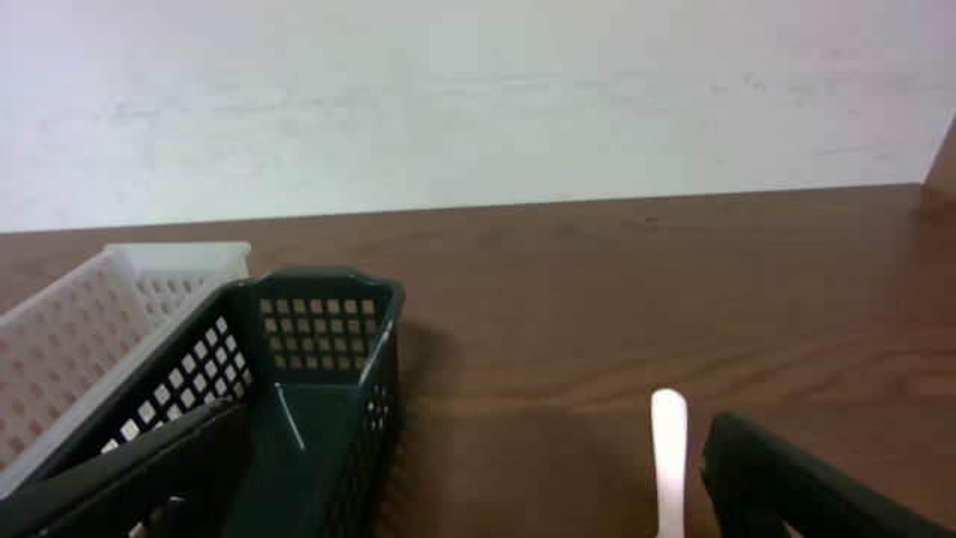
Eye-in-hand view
1. What's the depth to the black basket at [284, 344]?
339mm.
2. What is the lateral distance, with direction, from the gripper tips to the black basket at [284, 344]?
134mm to the left.
3. How far should you strafe to line up with the white basket at [81, 334]?
286mm to the left.
4. How far is it from the fingertips to the white handle at [668, 404]?
267mm.
5. How far in front of the tool tip does the white basket at [81, 334] sit along the approach axis, ignoring sideways offset?
222mm.
